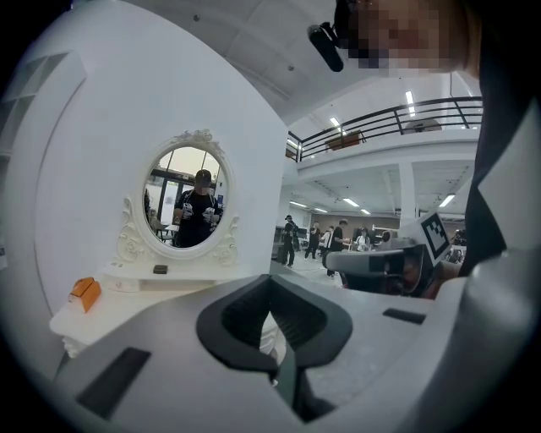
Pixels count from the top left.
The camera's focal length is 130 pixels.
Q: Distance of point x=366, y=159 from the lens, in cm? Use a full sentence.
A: Along the camera's viewing axis, point x=366, y=159 is 199.8 cm out.
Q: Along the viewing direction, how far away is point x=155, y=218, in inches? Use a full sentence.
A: The camera is separated from point x=155, y=218 by 20.5 in.
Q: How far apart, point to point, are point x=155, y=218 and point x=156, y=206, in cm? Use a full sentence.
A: The estimated distance from point x=156, y=206 to point x=155, y=218 is 6.0 cm.
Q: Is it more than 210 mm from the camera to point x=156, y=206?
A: Yes
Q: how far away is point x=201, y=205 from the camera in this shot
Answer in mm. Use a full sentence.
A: Point x=201, y=205 is at a depth of 671 mm.
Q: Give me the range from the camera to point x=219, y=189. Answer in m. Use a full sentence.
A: From the lens, point x=219, y=189 is about 0.718 m away.
